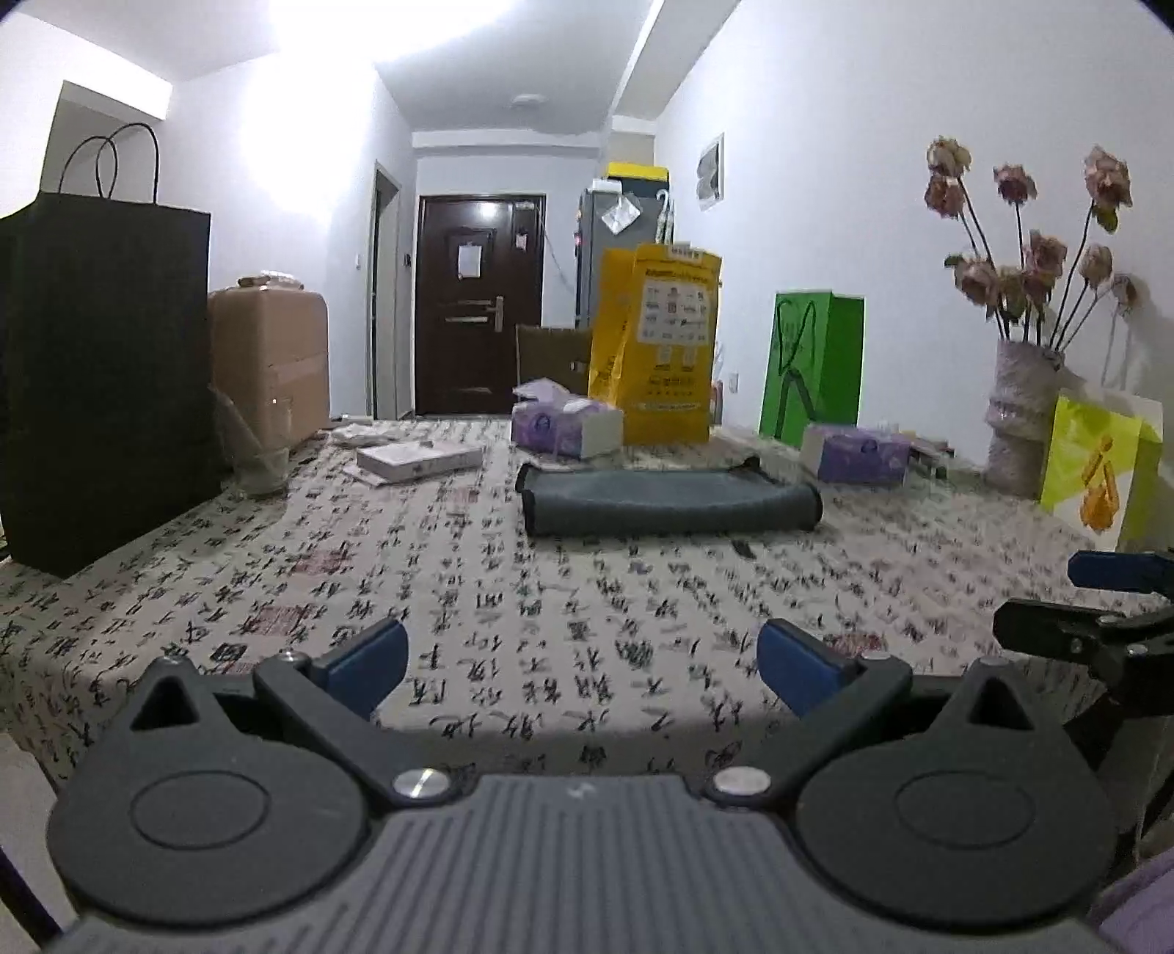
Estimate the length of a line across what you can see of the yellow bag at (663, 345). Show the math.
Physical size ≈ 19.6 cm
Edges: (592, 341), (713, 349)
Size in pixels = √((713 − 592)² + (349 − 341)²) = 121 px
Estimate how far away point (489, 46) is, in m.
2.578
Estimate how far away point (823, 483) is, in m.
0.683
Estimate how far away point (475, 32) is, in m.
2.396
